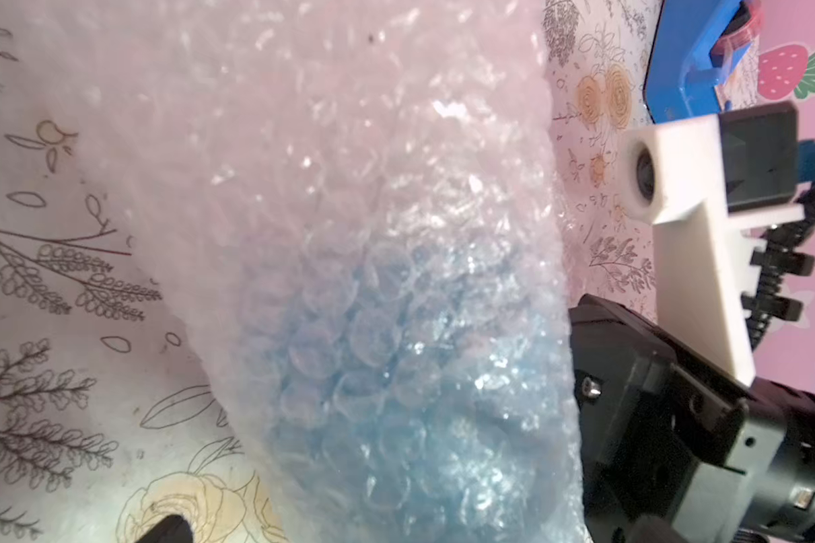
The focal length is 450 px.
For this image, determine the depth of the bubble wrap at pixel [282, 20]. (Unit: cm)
6.1 cm
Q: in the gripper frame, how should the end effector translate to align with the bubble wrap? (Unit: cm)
Left: 1.9 cm and up: 8.9 cm
